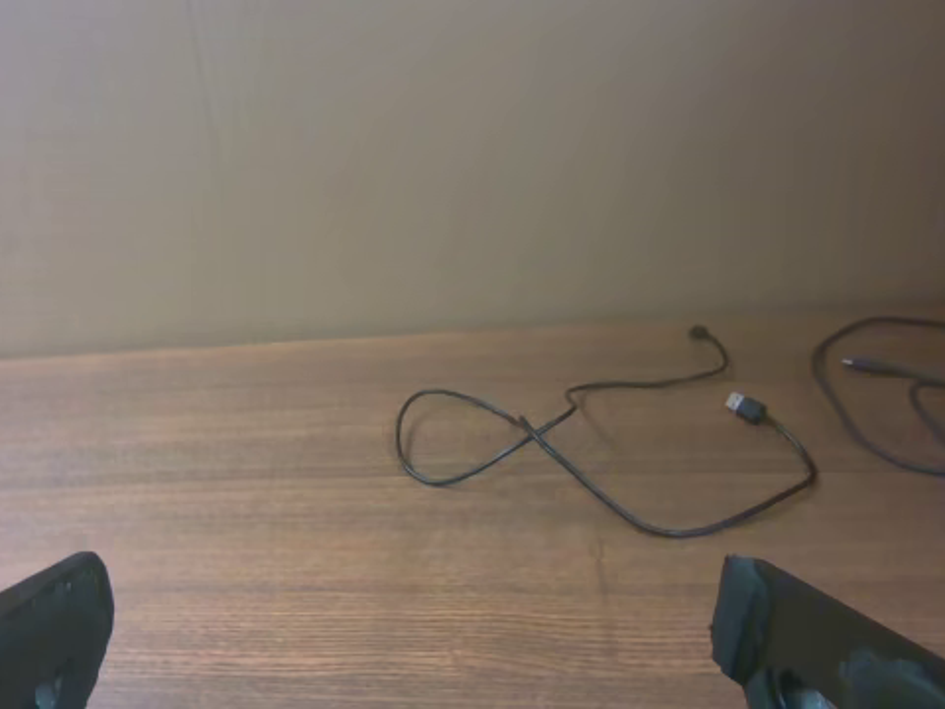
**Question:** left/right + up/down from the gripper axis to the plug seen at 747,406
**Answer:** right by 8.9 inches, down by 5.9 inches

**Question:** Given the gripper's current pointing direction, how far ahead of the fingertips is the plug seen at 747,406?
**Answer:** 12.7 inches

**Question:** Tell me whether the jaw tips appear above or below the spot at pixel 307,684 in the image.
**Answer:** above

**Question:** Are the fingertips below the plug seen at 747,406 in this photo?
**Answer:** yes

